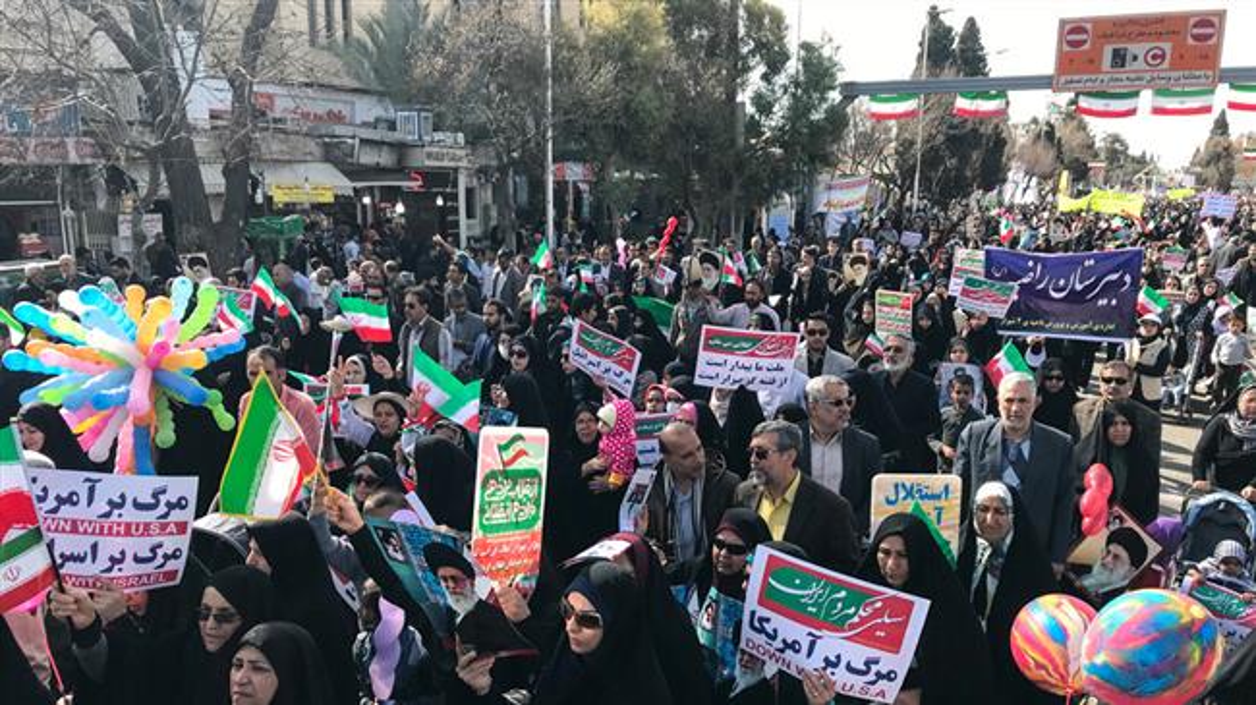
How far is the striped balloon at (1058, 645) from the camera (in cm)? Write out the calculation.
Opposite edges: (1062, 593), (1044, 691)
Actual size ≈ 30.4 cm
Apparent size = √((1062 − 1044)² + (691 − 593)²) = 100 px
Focal length ≈ 1040 px
Depth = focal length × actual size / apparent size = 1040 × 30.4 / 100 = 316.2 cm
